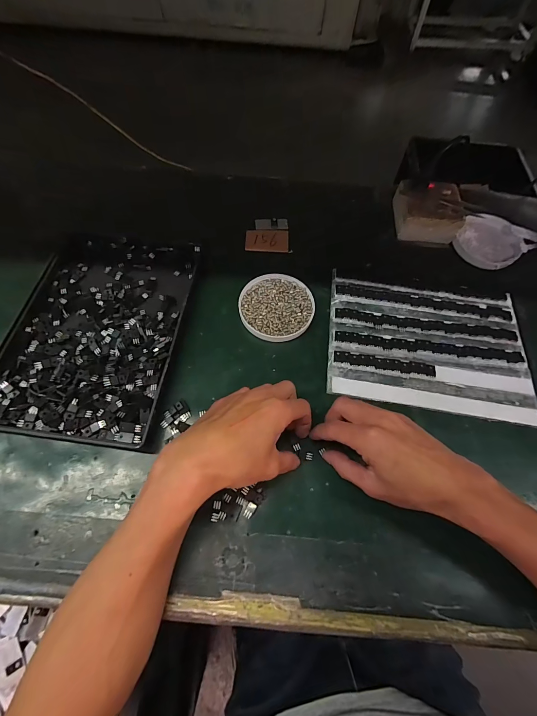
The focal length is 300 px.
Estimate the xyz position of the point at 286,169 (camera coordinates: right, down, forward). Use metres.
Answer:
(0.105, -1.112, 1.785)

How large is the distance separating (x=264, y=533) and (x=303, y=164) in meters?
1.980

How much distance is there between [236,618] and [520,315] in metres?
0.494

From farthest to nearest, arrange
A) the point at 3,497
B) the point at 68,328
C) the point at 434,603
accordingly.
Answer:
the point at 68,328, the point at 3,497, the point at 434,603

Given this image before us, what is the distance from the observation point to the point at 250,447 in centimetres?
24.7

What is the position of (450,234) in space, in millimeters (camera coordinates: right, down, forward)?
(275, -187, 457)

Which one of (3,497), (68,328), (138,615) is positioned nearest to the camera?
(138,615)

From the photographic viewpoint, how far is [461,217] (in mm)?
443

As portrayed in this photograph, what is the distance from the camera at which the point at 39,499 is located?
30.4 cm

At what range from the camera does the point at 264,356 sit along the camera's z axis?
379 millimetres

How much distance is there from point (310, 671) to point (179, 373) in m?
0.416

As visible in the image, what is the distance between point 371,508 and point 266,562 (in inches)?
4.53

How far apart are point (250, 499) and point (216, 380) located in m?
0.136

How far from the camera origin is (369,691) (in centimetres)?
35.6

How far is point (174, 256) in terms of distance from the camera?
43.2cm

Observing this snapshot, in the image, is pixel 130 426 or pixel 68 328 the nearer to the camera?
pixel 130 426

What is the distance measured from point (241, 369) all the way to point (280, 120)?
1942 millimetres

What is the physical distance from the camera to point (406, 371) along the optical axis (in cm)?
36.1

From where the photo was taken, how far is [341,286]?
0.417 meters

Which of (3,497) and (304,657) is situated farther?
(304,657)

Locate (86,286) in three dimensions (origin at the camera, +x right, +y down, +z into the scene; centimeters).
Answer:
(-24.7, -9.7, 41.0)

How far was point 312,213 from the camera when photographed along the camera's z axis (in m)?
0.640

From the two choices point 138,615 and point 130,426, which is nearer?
point 138,615
